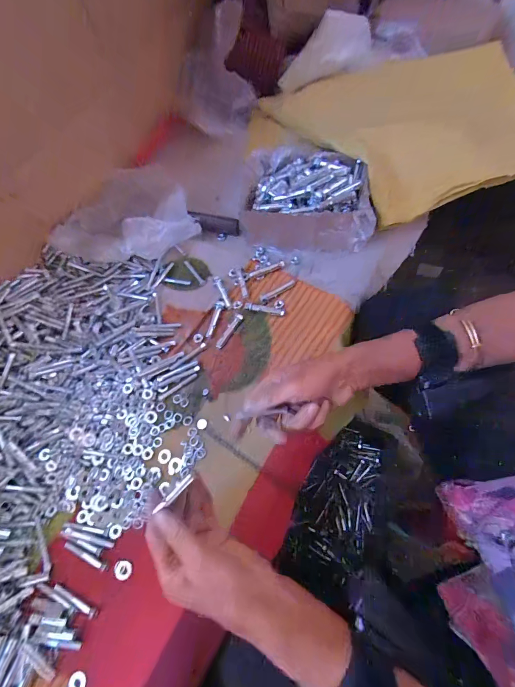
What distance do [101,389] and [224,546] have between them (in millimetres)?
253

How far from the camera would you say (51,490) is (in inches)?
14.53

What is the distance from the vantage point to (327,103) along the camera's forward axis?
61.4 centimetres

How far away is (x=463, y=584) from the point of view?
1.187 feet

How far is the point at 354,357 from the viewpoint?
0.320 meters

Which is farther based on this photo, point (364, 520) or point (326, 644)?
point (364, 520)

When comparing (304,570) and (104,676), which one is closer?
(104,676)

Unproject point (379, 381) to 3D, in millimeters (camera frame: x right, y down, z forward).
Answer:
(126, 39, 327)

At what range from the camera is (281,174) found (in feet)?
1.558

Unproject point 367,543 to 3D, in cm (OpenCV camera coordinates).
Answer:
(19.7, 35.9, 55.8)

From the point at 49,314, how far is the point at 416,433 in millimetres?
681

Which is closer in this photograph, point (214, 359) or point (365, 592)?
point (214, 359)

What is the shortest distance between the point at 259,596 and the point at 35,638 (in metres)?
0.259

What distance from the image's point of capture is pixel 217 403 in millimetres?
402

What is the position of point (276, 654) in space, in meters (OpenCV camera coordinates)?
(0.013, 0.224, 0.222)

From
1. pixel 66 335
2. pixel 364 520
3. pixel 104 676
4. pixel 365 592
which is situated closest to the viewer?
pixel 104 676

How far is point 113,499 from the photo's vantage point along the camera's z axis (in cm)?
36.3

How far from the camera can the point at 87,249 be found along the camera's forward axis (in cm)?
50.6

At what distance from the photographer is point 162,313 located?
0.469 metres

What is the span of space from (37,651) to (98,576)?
0.266ft

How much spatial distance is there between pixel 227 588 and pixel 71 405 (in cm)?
29.2

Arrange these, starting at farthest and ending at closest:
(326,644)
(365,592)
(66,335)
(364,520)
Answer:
(364,520) → (365,592) → (66,335) → (326,644)

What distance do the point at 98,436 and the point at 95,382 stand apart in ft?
0.234
